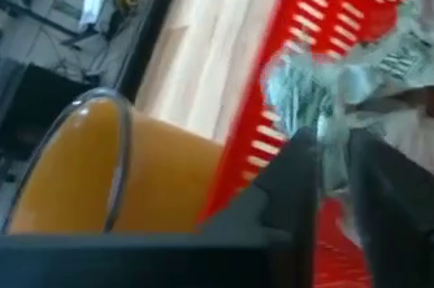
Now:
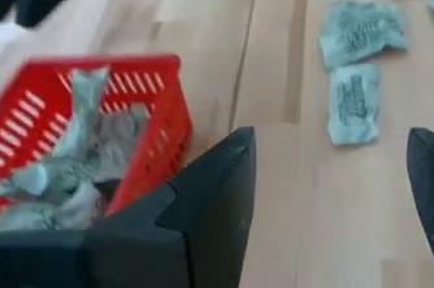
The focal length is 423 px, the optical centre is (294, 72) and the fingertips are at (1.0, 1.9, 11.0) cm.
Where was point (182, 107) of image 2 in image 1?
out of view
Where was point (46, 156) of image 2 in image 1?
[347, 55]
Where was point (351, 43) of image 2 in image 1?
out of view
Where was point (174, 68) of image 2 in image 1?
out of view
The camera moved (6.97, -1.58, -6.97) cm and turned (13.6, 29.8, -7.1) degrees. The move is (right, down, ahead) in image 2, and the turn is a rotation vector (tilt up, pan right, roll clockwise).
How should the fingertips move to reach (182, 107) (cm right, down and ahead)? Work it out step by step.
In image 1: out of view, so can't triangulate
Estimated depth ≈ 24.6 cm
Right of the camera = (x - centre x) * depth / focal length = (182 - 294) * 24.6 / 423 = -6.5 cm
Down from the camera = (y - centre y) * depth / focal length = (107 - 72) * 24.6 / 423 = 2.0 cm
Offset = (right, down, depth) - fingertips = (-6.5, 2.0, 24.6) - (1.0, 1.9, 11.0) = (-7.5, 0.1, 13.6) cm
Is that point where the fingertips would close? no
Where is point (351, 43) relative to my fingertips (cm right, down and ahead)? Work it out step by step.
In image 1: out of view, so can't triangulate
Estimated depth ≈ 27.9 cm
Right of the camera = (x - centre x) * depth / focal length = (351 - 294) * 27.9 / 423 = 3.8 cm
Down from the camera = (y - centre y) * depth / focal length = (43 - 72) * 27.9 / 423 = -1.9 cm
Offset = (right, down, depth) - fingertips = (3.8, -1.9, 27.9) - (1.0, 1.9, 11.0) = (2.8, -3.8, 16.9) cm
Is that point where the fingertips would close? no
